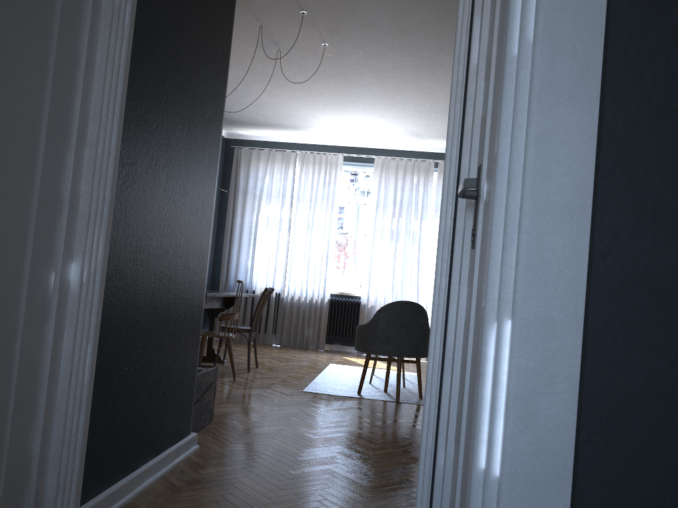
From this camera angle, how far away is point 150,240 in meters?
2.20

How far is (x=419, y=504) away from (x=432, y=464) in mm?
124

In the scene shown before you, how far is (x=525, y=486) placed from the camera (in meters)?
0.64

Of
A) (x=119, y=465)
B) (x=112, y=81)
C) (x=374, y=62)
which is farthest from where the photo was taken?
(x=374, y=62)

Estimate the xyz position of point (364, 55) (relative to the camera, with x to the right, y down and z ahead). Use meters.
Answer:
(0.23, -1.90, 5.36)

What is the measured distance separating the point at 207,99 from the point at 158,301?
97cm

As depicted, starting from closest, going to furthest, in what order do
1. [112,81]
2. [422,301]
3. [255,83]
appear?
[112,81] → [255,83] → [422,301]

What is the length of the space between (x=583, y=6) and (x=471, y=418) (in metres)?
0.90

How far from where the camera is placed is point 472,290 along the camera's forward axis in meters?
1.41

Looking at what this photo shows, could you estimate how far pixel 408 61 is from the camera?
5.40 metres

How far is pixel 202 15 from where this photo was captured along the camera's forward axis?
8.27 ft

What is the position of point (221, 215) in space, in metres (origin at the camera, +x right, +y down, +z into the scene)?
(-1.73, -0.70, 8.64)

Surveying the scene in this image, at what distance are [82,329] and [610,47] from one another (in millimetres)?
1528

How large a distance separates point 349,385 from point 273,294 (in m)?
3.25

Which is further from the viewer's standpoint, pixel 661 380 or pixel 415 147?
pixel 415 147

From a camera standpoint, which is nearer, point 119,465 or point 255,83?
point 119,465

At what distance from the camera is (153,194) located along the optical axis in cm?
219

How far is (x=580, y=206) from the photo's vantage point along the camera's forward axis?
2.13 feet

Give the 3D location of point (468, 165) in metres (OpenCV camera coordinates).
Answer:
(0.35, -0.27, 1.59)

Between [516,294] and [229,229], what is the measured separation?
800cm

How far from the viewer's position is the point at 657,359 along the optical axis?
659 millimetres

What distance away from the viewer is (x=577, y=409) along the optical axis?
637mm

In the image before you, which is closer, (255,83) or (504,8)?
(504,8)
